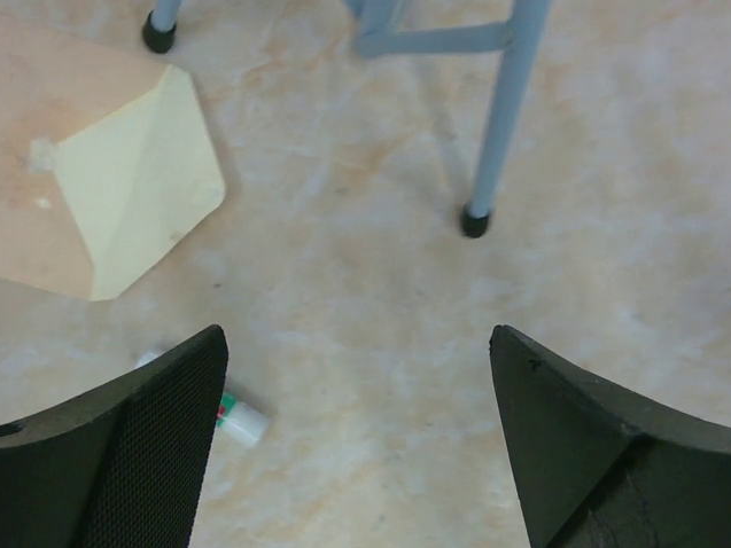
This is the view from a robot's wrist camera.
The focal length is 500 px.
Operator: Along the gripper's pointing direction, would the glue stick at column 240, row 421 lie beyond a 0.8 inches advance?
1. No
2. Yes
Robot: 2. Yes
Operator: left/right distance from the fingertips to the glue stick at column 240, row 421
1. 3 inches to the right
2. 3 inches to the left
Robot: 2. 3 inches to the left
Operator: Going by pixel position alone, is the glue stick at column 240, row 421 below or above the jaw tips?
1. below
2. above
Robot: 1. below
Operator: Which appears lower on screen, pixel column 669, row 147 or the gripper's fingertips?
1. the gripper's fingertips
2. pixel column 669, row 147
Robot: 1. the gripper's fingertips
